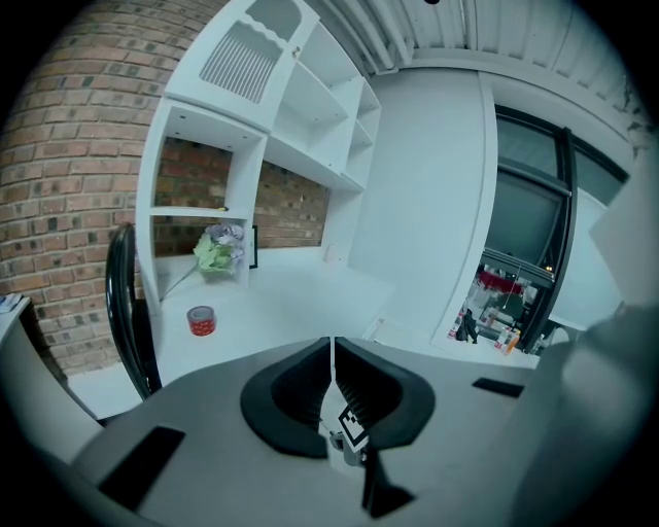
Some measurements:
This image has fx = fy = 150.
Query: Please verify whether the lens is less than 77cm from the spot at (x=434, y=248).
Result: Nope.
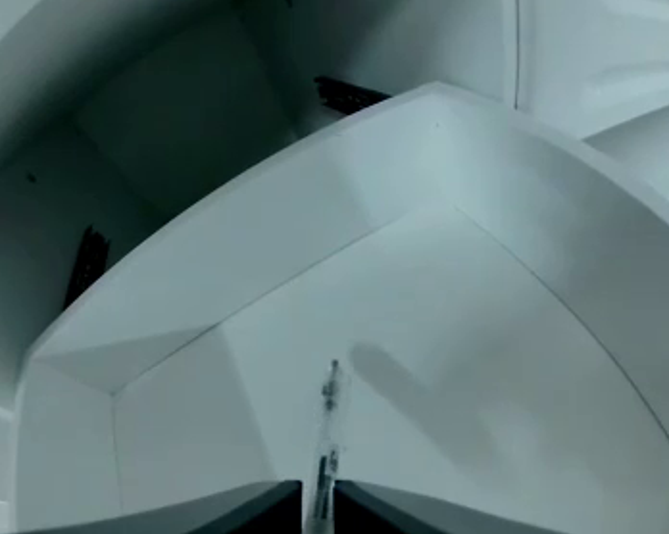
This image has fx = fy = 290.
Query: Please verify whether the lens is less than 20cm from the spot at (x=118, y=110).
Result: Nope.
